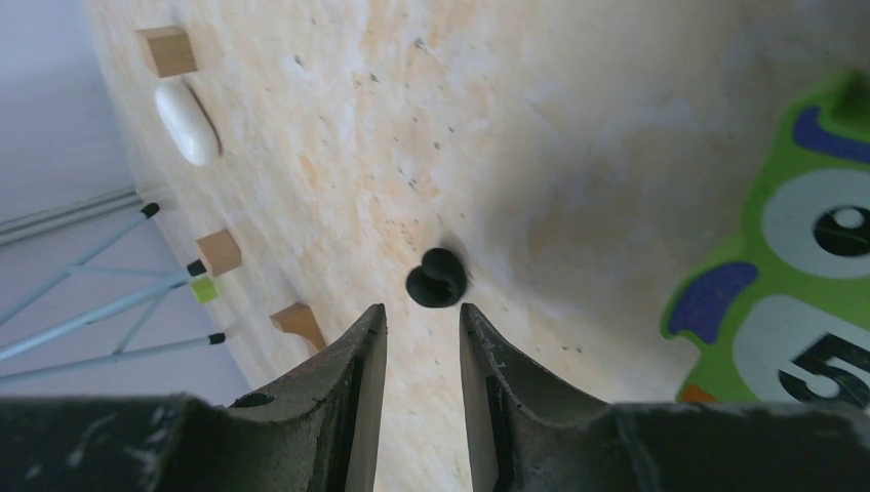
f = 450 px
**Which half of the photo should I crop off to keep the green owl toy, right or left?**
left

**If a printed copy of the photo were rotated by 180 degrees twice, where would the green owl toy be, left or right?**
right

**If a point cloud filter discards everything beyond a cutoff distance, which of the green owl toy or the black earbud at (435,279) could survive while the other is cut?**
the green owl toy

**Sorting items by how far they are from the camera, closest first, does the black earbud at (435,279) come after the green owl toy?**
yes

